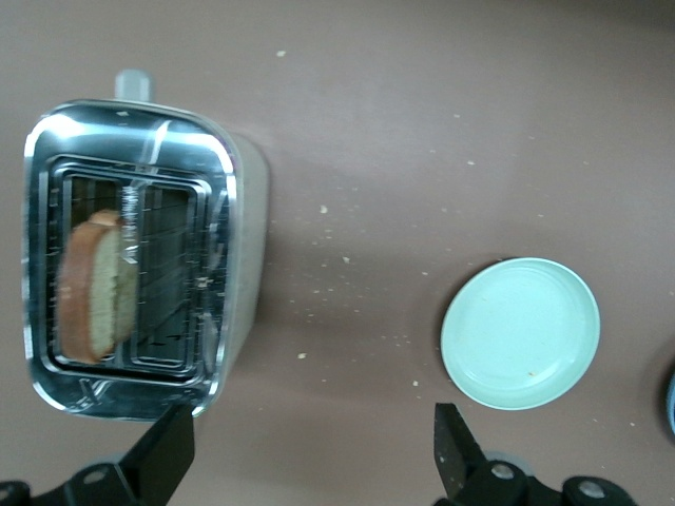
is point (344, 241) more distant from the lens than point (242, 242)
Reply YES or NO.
YES
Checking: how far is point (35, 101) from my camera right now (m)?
~0.444 m
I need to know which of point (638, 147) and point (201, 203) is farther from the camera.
point (638, 147)
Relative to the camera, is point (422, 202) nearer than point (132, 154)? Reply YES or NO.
NO
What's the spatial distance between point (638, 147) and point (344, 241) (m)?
~0.371 m
